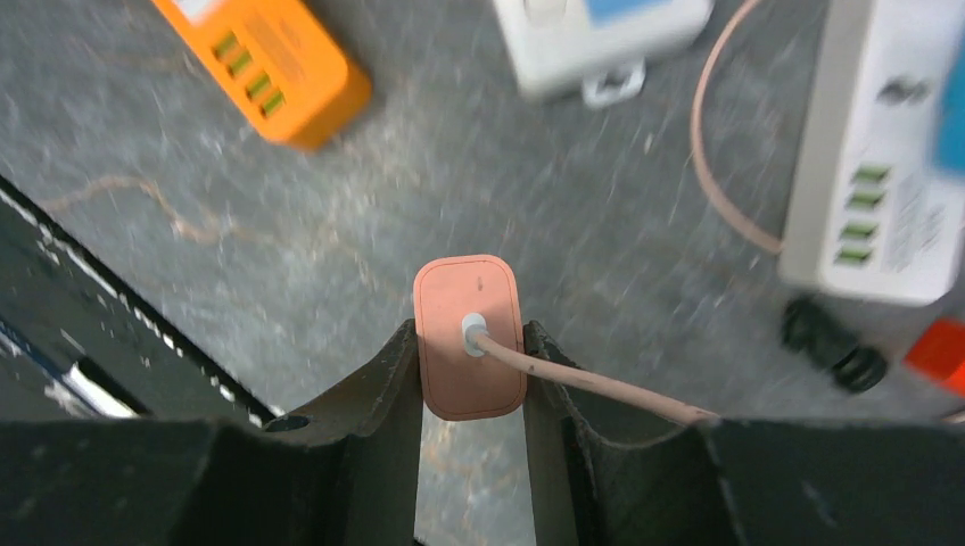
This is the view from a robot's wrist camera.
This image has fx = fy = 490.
> How far left or right of the fingertips is the small white power strip at (873,230)? Give it in mm.
153 right
> fingertips to the small white power strip at (873,230), forward component along the tool axis only? Give it in mm. Leave out the unit.
50
